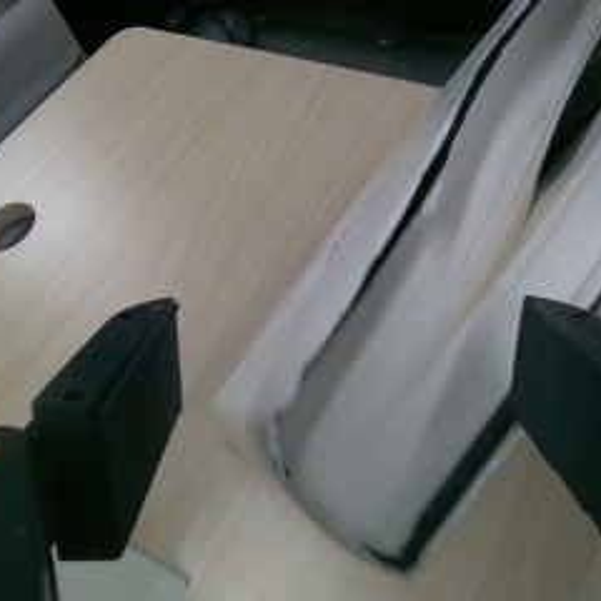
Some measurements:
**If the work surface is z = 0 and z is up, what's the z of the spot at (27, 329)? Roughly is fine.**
0 cm

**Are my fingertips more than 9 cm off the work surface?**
Yes

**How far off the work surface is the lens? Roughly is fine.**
29 cm

